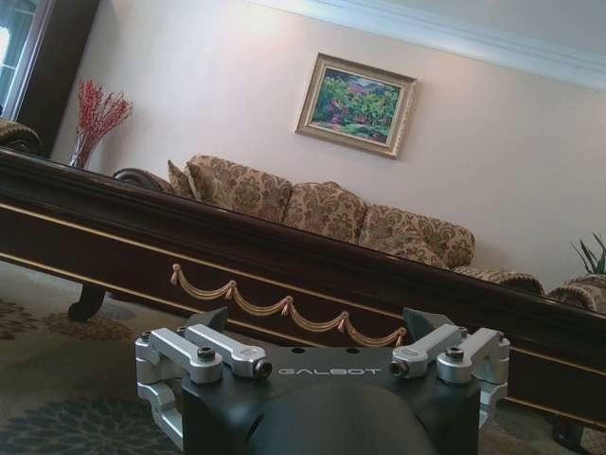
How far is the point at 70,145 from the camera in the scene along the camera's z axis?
9.387 ft

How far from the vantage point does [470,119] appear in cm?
282.4

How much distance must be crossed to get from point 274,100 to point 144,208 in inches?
93.48

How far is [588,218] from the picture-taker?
2.74 metres

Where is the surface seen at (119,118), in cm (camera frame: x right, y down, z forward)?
(-135.8, -84.8, 279.7)

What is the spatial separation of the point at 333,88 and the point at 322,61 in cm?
23.5

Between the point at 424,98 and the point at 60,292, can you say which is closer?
the point at 60,292

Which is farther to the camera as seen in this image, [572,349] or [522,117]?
[522,117]

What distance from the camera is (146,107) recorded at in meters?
2.87

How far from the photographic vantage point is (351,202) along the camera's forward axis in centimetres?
254.0

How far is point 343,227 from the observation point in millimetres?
2477

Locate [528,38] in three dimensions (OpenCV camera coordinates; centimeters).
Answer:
(175.8, -146.0, 280.0)

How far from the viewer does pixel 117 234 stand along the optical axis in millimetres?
708

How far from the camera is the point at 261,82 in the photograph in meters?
2.87

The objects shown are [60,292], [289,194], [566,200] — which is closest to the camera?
[60,292]

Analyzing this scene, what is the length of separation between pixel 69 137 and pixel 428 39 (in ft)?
9.54

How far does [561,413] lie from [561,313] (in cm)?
18.7

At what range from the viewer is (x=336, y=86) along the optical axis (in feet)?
9.35

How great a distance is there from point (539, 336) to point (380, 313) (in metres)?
0.29

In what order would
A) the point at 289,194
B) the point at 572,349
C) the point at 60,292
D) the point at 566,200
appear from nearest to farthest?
the point at 572,349 < the point at 60,292 < the point at 289,194 < the point at 566,200

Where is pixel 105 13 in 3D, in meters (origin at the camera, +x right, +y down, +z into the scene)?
(-1.541, -1.725, 2.931)

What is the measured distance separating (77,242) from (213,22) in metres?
2.78

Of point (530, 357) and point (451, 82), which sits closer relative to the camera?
point (530, 357)
